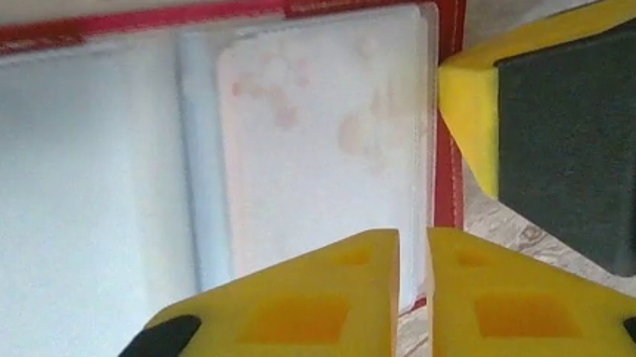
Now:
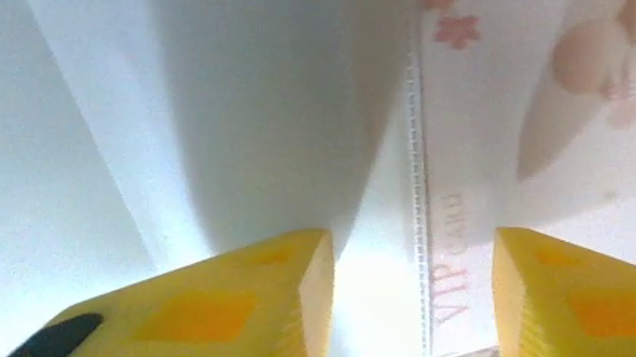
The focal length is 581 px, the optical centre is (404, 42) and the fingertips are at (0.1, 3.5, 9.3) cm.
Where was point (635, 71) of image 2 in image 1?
[382, 139]
